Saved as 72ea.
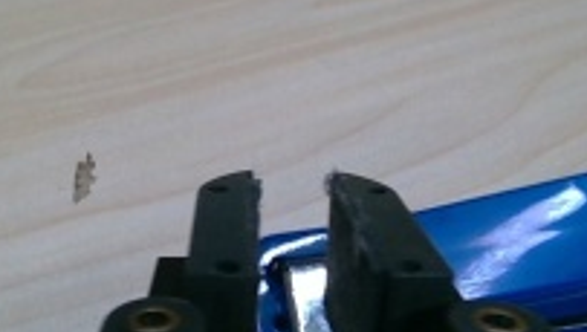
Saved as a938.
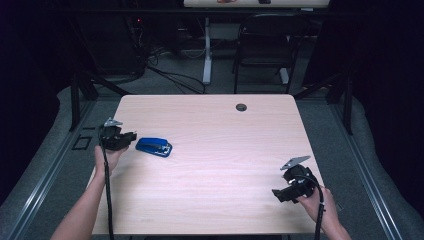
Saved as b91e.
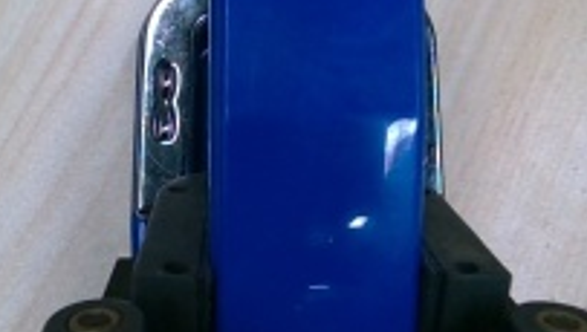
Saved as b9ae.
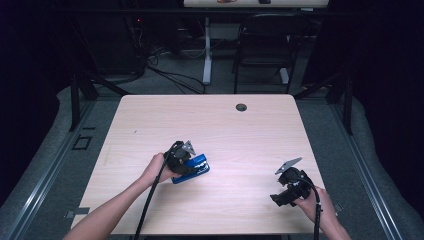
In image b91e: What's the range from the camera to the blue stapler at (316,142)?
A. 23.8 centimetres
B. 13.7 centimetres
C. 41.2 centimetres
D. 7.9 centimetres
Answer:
D. 7.9 centimetres
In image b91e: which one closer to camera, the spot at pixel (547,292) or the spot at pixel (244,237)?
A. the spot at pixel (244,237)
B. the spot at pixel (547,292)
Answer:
A. the spot at pixel (244,237)
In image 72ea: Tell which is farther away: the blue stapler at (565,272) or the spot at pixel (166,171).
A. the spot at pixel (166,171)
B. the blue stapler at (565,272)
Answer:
A. the spot at pixel (166,171)
